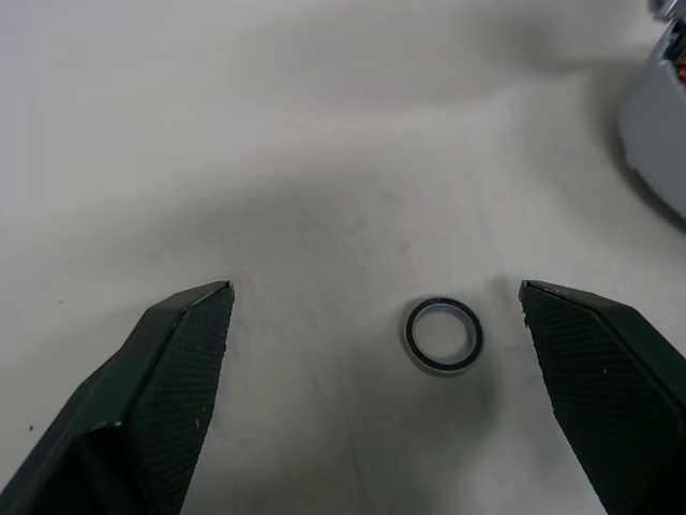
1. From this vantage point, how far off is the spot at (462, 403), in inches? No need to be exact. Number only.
4
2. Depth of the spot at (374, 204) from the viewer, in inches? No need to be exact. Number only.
5
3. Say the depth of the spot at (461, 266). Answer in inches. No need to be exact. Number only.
5
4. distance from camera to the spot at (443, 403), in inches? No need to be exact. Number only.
4
